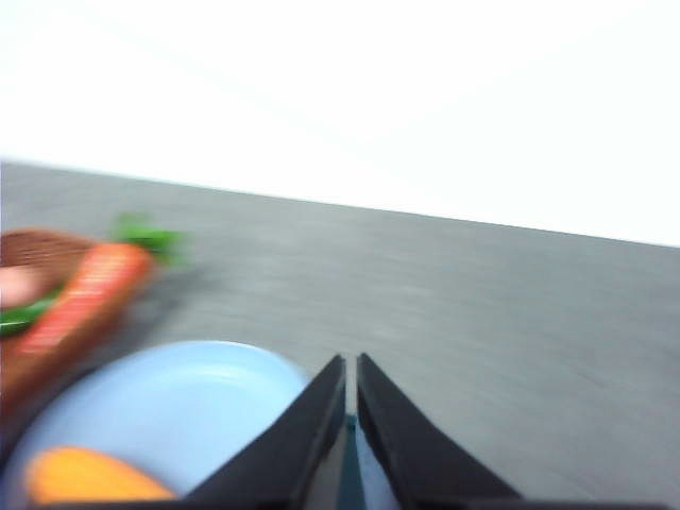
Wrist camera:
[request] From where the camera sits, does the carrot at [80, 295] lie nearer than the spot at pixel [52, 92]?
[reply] yes
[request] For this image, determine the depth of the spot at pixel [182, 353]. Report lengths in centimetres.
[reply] 40.8 cm
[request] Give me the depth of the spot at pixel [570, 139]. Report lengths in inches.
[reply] 23.2 in
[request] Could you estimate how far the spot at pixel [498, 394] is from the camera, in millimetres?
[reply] 415 mm
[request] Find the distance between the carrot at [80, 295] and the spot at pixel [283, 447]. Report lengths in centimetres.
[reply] 40.3 cm
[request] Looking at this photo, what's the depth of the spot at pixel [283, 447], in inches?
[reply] 3.0 in
